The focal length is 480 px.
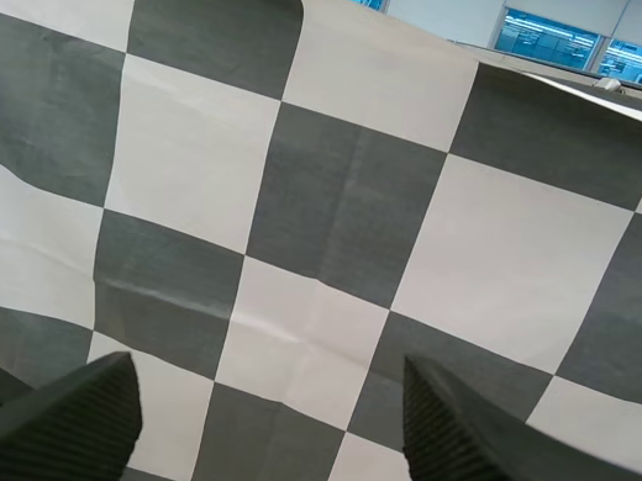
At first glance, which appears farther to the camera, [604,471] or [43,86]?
[43,86]

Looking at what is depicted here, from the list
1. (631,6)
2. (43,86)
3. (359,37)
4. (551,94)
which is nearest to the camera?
(551,94)

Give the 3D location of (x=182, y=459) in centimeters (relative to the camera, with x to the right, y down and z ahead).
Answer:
(-16.9, 26.7, 57.9)

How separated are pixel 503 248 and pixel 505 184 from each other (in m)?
0.06

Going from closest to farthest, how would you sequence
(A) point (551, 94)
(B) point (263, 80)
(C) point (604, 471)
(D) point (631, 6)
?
(C) point (604, 471)
(A) point (551, 94)
(B) point (263, 80)
(D) point (631, 6)

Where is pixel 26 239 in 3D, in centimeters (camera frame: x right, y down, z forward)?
(-32.6, -0.1, 52.9)

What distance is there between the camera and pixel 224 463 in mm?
570

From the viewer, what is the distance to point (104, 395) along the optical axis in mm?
99

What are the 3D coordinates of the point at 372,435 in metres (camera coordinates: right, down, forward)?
(0.055, 0.211, 0.512)

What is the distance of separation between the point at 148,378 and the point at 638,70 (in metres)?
3.83

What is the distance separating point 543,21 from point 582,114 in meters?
3.46

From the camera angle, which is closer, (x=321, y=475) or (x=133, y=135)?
(x=133, y=135)

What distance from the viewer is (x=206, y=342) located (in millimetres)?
527

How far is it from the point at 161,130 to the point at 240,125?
82 millimetres

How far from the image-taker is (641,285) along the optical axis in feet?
1.29

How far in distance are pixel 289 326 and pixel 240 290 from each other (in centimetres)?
6.4

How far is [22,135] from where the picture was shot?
49.2 centimetres

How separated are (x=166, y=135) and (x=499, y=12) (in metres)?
3.46

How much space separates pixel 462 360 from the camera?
45.3cm

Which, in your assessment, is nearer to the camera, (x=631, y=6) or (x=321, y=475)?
(x=321, y=475)

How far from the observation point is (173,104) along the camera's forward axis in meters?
0.46

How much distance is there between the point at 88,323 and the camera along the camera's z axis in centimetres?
55.3

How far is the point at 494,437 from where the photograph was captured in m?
0.07
